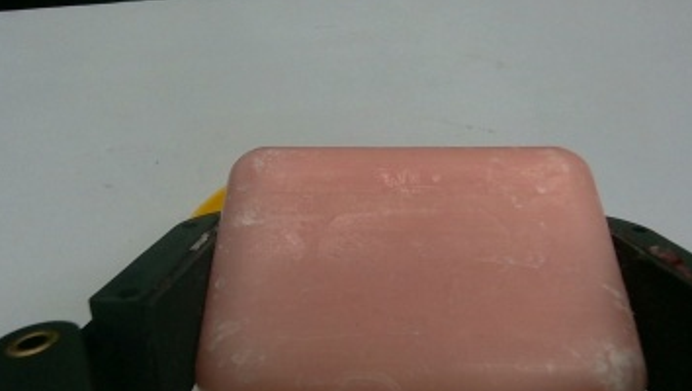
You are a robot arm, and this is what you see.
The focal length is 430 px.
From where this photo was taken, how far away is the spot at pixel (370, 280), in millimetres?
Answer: 73 millimetres.
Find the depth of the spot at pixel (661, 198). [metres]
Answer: The camera is 0.235 metres from the spot at pixel (661, 198).
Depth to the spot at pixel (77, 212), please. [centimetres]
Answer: Estimated at 21.7 centimetres.
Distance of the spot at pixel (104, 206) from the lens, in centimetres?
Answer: About 22.0 centimetres.
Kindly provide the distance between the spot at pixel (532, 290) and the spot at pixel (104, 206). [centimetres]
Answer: About 21.5 centimetres apart.
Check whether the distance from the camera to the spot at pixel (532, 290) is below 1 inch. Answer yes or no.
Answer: No
